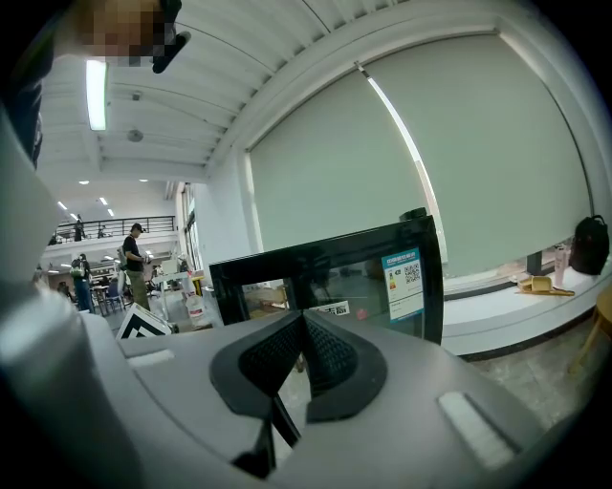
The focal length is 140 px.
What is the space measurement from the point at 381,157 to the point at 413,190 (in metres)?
0.344

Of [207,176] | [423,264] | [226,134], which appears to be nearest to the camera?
[423,264]

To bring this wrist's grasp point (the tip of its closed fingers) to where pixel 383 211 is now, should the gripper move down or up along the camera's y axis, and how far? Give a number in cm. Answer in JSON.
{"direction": "up", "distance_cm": 27.6}

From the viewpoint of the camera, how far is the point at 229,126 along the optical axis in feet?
5.062

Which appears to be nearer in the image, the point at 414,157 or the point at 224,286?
the point at 224,286

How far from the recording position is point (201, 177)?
2198mm

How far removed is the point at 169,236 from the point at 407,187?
766.5cm

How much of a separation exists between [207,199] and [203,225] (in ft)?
1.987

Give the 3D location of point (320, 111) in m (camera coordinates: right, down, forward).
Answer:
(0.166, -1.277, 1.124)

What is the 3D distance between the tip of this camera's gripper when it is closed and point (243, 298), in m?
0.162

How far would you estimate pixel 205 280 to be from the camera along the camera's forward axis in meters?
2.799

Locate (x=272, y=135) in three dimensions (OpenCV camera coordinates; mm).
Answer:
(-391, -1318, 1526)

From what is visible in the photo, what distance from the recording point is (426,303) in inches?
7.70

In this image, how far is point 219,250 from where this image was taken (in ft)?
7.324

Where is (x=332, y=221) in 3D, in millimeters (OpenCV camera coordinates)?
(244, -180, 1220)

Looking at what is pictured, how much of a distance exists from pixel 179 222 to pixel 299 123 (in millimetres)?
6491

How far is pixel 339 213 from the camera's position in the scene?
1169 millimetres

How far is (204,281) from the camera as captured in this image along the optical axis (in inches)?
109.01

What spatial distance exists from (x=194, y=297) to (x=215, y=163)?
7.011 ft

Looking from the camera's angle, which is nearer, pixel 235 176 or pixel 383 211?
pixel 383 211

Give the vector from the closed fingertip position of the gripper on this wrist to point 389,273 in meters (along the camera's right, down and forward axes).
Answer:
(0.154, 0.001, 0.117)

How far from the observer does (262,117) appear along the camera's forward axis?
135.8cm

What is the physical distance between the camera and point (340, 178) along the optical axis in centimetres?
112.4

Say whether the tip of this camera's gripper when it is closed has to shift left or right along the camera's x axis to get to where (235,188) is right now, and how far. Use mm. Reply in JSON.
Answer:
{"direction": "left", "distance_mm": 878}

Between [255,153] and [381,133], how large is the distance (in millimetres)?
1551

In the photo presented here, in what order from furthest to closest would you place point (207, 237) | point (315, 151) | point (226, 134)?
1. point (207, 237)
2. point (226, 134)
3. point (315, 151)

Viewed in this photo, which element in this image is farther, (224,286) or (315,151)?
(315,151)
